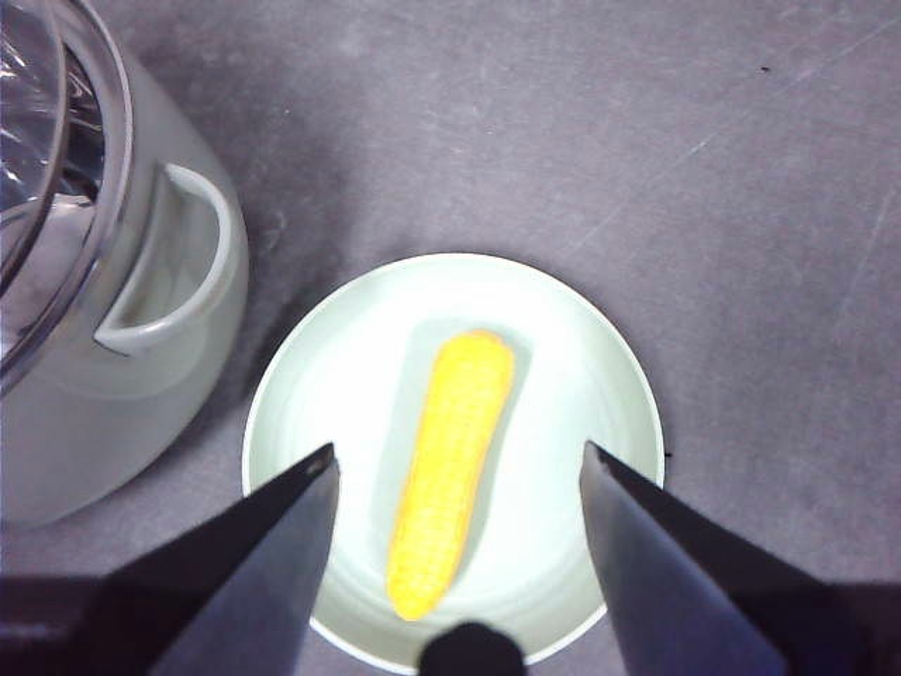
Query: width check, the corn vs 20 millimetres: is it wider
Return JSON.
Result: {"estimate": true}
Query: Sanity check: how long is the corn really, in millimeters? Return JSON.
Result: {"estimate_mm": 135}
Query: What's the as-the-crow-flies distance from the plate located at x=604, y=379 to the corn located at x=452, y=464, in millimeters? Return JSON.
Result: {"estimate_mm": 92}
Query: What's the camera's distance to the plate, in millimeters? Return JSON.
Result: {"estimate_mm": 323}
